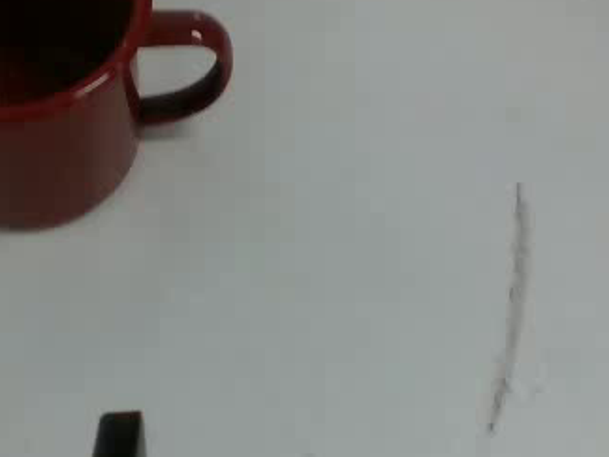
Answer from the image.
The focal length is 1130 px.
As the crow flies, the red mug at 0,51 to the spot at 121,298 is twelve centimetres.
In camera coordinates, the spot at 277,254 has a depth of forty-four centimetres.
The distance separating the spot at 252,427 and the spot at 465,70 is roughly eighteen centimetres.
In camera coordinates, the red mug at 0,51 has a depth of forty-six centimetres.
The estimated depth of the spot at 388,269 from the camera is forty-five centimetres.
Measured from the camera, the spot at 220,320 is forty-three centimetres away.
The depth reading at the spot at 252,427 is forty-one centimetres.
